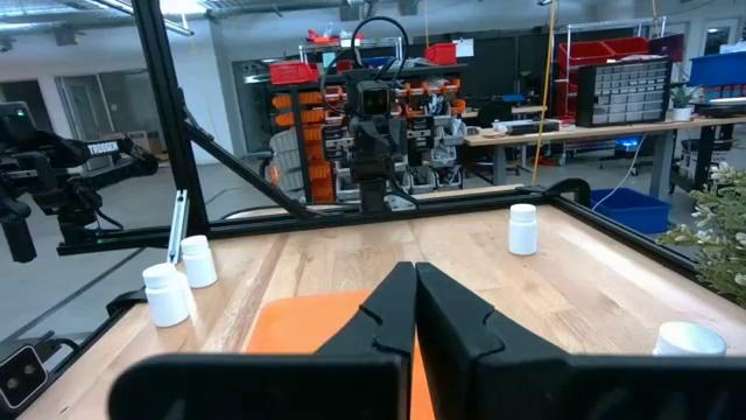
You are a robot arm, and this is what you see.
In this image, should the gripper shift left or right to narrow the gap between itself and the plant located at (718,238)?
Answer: Right.
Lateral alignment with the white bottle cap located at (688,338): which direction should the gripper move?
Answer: Right.
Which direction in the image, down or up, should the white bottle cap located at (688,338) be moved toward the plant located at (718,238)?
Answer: Up.
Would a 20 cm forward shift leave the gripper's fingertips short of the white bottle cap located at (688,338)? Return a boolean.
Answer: False
